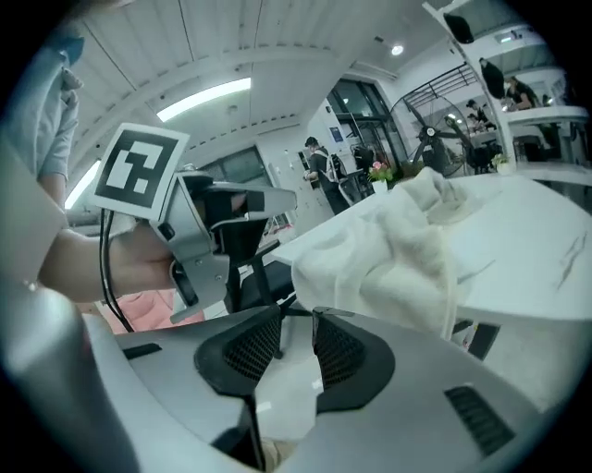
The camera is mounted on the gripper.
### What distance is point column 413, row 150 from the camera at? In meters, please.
about 4.152 meters

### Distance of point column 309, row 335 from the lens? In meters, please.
about 0.900 meters

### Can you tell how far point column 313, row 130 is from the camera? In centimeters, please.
about 305.3 centimeters

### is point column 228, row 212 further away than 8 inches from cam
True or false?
false

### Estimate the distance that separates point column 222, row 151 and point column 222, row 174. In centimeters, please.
about 54.5 centimeters

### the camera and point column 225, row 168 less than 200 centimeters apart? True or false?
false

